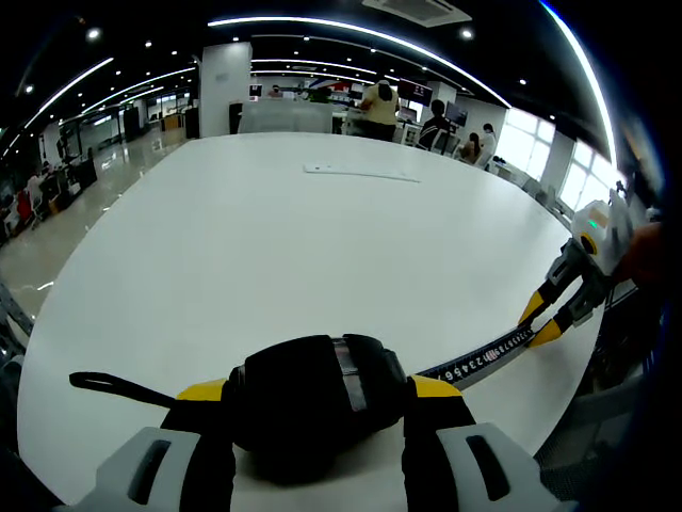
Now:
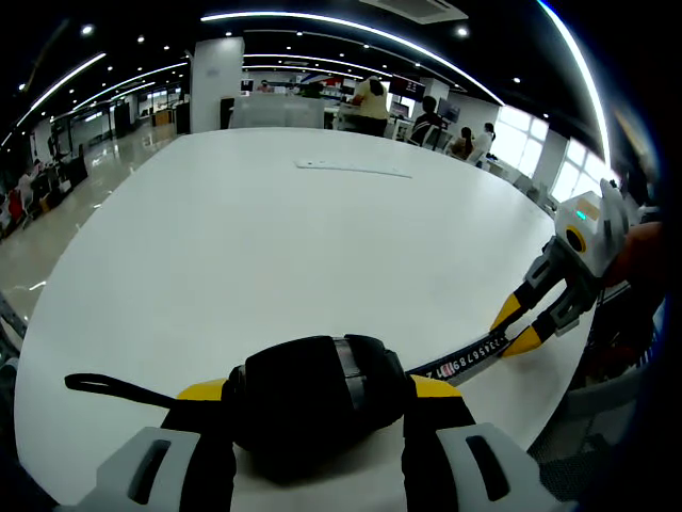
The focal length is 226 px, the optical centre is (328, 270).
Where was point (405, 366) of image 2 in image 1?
[411, 370]
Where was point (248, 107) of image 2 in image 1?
[257, 112]
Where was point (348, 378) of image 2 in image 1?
[346, 376]
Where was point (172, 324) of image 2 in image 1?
[178, 325]
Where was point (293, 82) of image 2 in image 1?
[301, 87]
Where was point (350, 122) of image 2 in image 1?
[358, 126]
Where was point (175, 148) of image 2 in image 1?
[184, 153]
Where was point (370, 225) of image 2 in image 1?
[378, 229]
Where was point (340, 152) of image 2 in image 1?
[348, 156]
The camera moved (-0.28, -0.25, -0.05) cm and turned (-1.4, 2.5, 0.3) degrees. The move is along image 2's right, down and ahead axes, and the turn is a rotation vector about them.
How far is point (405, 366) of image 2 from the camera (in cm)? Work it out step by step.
Same point in image 1: (411, 370)
Lens distortion: too large to triangulate
Depth by eye: about 16.6 cm
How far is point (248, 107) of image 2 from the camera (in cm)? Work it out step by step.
Same point in image 1: (257, 112)
Lens distortion: too large to triangulate
Depth by eye: about 89.0 cm
